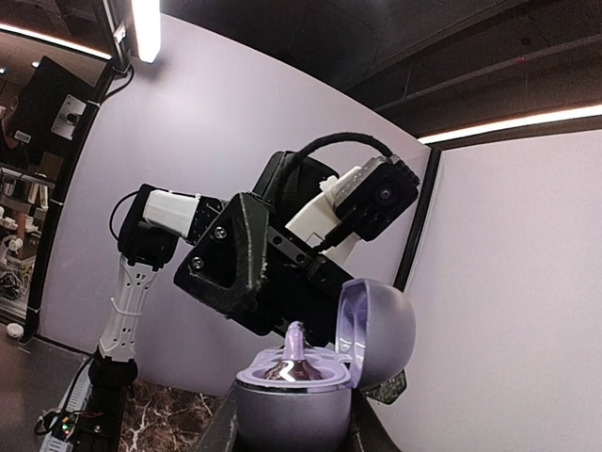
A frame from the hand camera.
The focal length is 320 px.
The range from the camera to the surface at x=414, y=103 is 3.34 metres.
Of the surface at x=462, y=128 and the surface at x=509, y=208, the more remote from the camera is the surface at x=462, y=128.
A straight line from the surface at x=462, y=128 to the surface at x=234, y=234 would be 3.21 metres long.
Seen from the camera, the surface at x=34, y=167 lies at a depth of 0.69 metres.
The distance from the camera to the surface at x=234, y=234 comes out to 0.17 metres.
